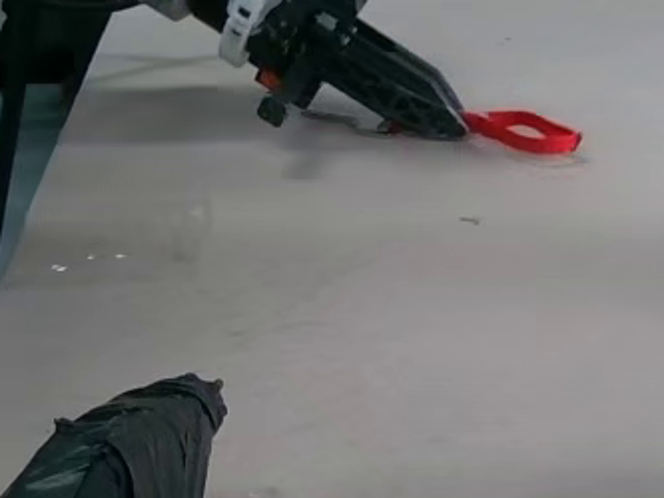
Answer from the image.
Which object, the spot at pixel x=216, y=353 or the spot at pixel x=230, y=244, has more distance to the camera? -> spot at pixel x=230, y=244
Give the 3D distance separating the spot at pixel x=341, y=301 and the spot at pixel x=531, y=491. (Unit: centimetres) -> 10.0
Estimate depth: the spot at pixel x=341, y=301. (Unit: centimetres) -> 27.8
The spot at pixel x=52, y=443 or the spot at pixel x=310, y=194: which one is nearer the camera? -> spot at pixel x=52, y=443
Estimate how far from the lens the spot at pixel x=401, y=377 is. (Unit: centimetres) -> 24.5
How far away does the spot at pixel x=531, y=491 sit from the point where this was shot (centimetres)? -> 20.6
